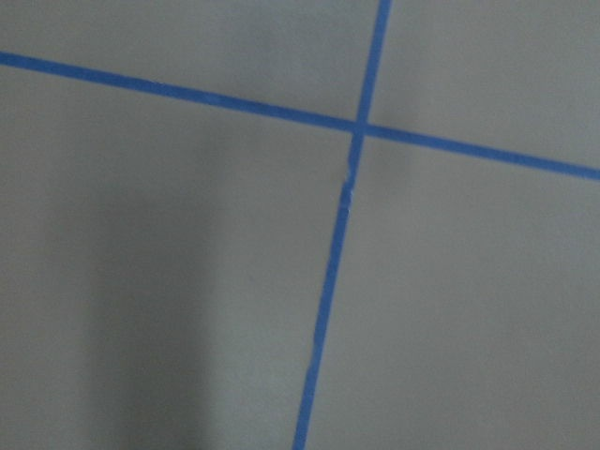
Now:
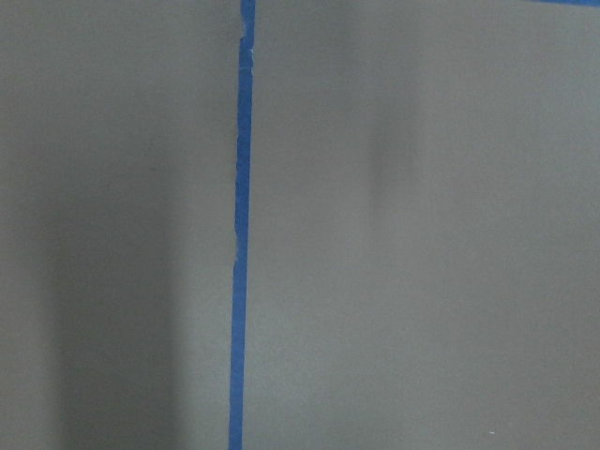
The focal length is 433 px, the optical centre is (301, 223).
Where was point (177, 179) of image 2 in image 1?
[272, 291]
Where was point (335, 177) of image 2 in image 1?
[406, 305]
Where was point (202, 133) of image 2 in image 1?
[300, 254]
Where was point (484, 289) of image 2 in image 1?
[522, 419]
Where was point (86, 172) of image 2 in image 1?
[196, 275]
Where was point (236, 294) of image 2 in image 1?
[306, 398]
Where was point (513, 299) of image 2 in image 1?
[546, 431]
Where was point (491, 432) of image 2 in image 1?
out of view
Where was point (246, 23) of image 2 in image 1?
[350, 169]
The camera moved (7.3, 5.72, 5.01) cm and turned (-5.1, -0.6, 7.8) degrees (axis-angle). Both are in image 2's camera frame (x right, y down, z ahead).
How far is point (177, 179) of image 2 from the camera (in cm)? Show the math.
Match in image 1: (272, 291)
Lens distortion: small
With the camera's turn undone = (272, 291) rotated by (5.1, 0.6, -7.8) degrees = (284, 255)
Parallax in x = 284 - 177 = 107 px
Pixels from centre = 284 - 301 = -17 px
Depth = (focal length * move right - pixels from centre * move ahead) / parallax = (433 * 7.3 - (-17) * 5.01) / 107 = (3160.9 - (-85.17)) / 107 = 3246.07 / 107 = 30.3 cm
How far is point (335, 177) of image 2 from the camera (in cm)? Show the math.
Match in image 1: (406, 305)
Lens distortion: small
With the camera's turn undone = (406, 305) rotated by (5.1, 0.6, -7.8) degrees = (417, 251)
Parallax in x = 417 - 335 = 82 px
Pixels from centre = 417 - 301 = 116 px
Depth = (focal length * move right - pixels from centre * move ahead) / parallax = (433 * 7.3 - 116 * 5.01) / 82 = (3160.9 - 581.16) / 82 = 2579.74 / 82 = 31.5 cm
